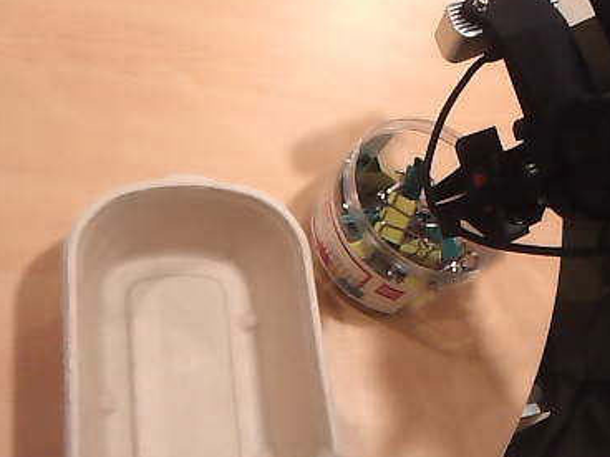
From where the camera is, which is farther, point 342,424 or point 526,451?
point 526,451

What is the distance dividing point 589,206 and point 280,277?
15.7cm

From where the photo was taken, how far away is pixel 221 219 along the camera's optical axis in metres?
0.39

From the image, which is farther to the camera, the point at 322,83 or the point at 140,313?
the point at 322,83

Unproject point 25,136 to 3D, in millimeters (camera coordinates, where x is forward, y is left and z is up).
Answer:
(411, 146, 49)

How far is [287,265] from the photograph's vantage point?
384mm

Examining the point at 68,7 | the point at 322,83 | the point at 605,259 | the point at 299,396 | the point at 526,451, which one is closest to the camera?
the point at 299,396

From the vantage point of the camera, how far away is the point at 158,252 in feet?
1.31

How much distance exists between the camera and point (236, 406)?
15.17 inches

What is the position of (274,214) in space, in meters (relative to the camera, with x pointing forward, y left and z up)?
(0.382, 0.015, 0.007)

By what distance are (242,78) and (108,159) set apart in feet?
0.34

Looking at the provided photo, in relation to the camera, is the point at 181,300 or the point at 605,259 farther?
the point at 605,259

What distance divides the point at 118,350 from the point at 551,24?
0.27 metres

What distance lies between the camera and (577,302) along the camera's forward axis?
796 mm

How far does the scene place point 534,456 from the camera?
0.89 meters

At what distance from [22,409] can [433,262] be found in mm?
204

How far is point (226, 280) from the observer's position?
16.18 inches

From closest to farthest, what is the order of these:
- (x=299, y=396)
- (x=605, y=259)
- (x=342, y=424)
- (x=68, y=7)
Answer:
(x=299, y=396) → (x=342, y=424) → (x=68, y=7) → (x=605, y=259)

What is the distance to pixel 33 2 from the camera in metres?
0.45

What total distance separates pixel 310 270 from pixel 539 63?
152mm

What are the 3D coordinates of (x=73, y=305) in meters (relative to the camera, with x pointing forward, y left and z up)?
(0.333, 0.097, -0.032)

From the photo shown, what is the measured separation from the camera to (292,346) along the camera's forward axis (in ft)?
1.24
